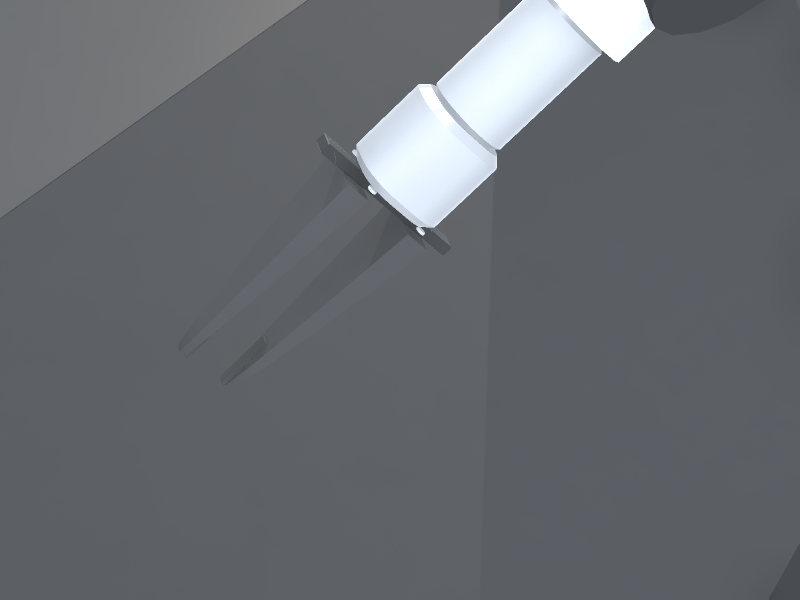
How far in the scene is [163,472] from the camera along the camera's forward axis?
127.9cm

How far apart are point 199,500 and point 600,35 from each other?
492mm

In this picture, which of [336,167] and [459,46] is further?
[459,46]

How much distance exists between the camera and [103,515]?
49.92 inches

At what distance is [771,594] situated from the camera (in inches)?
48.32

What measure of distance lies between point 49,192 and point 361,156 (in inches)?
18.67

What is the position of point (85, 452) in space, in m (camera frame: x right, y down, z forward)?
(-0.201, 0.098, 1.285)

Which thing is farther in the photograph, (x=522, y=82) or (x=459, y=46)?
(x=459, y=46)

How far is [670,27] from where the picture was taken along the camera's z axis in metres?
0.92

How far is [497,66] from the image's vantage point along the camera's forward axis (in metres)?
0.92

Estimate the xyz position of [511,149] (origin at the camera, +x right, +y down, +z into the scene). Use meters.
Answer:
(0.076, -0.103, 1.369)

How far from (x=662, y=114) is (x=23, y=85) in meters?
0.92

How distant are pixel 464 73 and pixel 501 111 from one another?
0.082 ft

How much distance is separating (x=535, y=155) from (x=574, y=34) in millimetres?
456

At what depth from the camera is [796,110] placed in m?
1.38

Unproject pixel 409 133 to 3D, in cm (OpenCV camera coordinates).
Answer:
(0.4, -7.7, 92.7)

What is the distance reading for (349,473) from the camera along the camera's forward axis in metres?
1.28

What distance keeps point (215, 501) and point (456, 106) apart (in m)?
0.43

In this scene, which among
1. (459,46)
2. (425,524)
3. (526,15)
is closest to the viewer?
(526,15)

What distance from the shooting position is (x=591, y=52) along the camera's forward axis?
920mm

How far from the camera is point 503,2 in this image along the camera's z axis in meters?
1.42

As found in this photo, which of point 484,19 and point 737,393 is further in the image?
point 484,19

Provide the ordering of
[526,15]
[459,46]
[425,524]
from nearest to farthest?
[526,15], [425,524], [459,46]
